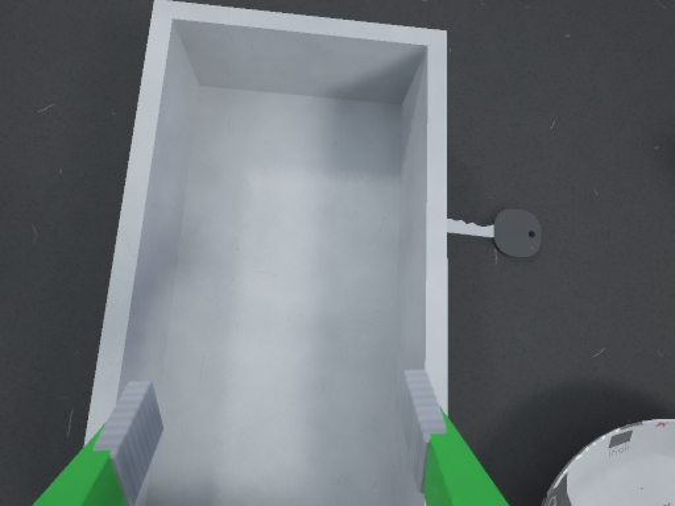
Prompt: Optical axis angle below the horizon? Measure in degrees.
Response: 78 deg

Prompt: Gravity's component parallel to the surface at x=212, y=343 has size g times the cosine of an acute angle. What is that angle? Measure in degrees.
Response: 90 deg

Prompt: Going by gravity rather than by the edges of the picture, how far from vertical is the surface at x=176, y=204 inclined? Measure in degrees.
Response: 0 deg

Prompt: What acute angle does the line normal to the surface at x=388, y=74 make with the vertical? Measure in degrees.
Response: 90 deg

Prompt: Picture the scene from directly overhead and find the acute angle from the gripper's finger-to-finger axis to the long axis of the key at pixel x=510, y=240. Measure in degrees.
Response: 7 deg

